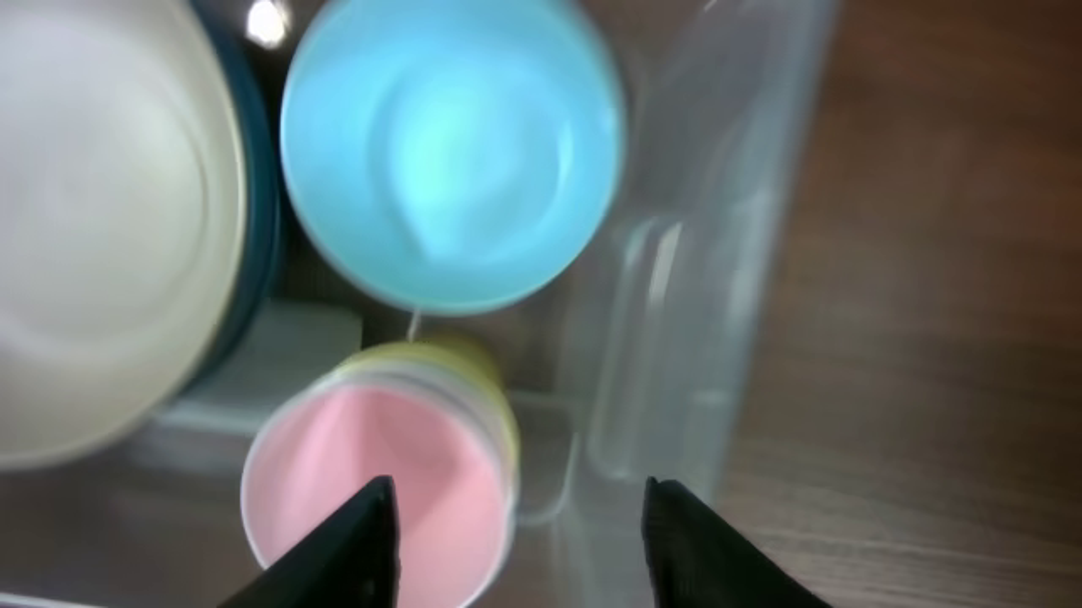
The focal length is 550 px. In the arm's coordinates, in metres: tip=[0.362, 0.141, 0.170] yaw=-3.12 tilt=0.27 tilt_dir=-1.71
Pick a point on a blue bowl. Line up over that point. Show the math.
Blue bowl: pixel (452, 103)
Spot straight below the gripper: (521, 314)
Gap right in the picture ≈ -0.031 m
Gap up in the picture ≈ 0.097 m
Picture right, in the arm's axes = (cos(yaw), sin(yaw)) = (cos(-3.12), sin(-3.12)) = (-1.000, -0.022)
Picture up, in the arm's axes = (-sin(yaw), cos(yaw)) = (0.022, -1.000)
Move = gap right × picture right + gap up × picture up = -0.031 × (-1.000, -0.022) + 0.097 × (0.022, -1.000) = (0.033, -0.096) m
New position = tip + move = (0.362, 0.141) + (0.033, -0.096) = (0.395, 0.045) m
Length of the move = √(0.033² + (-0.096)²) = 0.102 m
Already lined up (within 0.02 m)? 0.102 ≥ 0.02, so no
